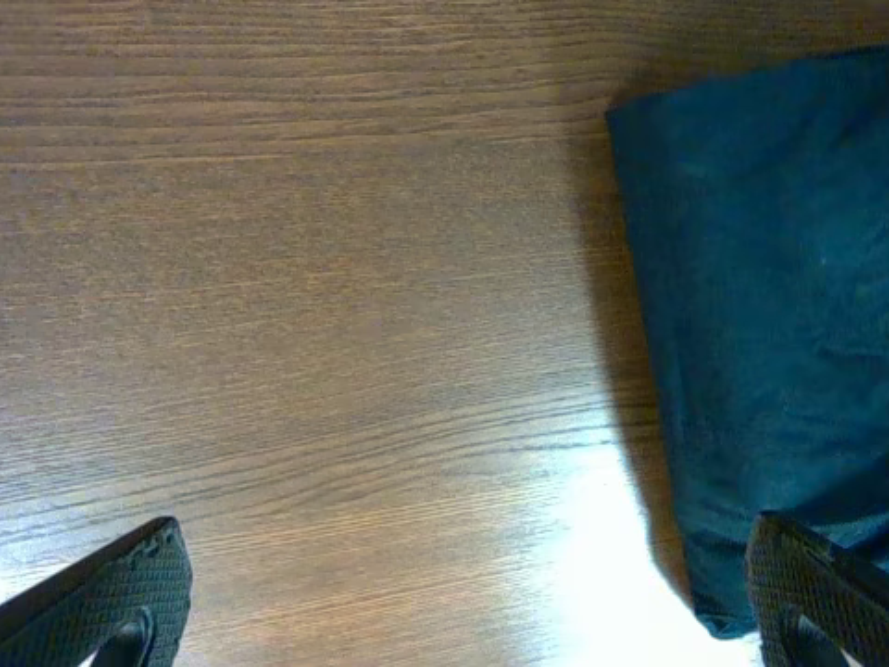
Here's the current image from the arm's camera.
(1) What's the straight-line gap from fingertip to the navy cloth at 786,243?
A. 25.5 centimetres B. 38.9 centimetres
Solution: A
